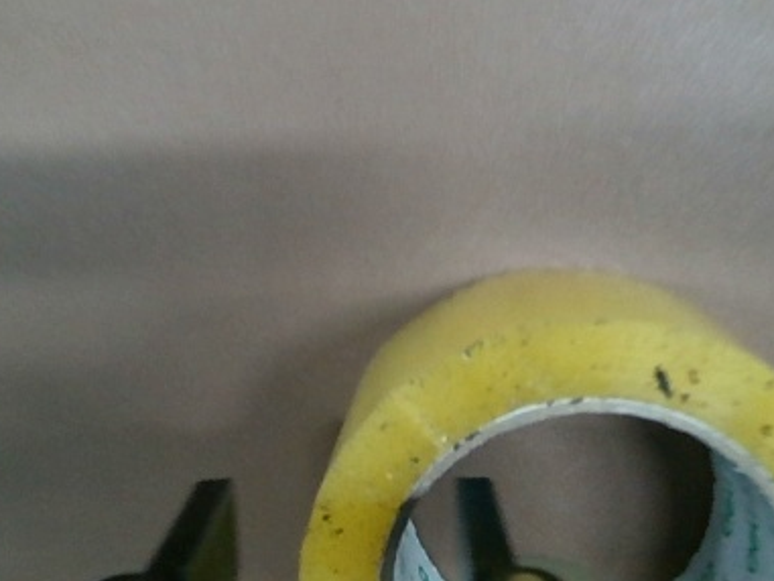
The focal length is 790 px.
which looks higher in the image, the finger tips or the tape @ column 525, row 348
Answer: the tape @ column 525, row 348
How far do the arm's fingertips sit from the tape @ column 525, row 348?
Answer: 0.06 meters
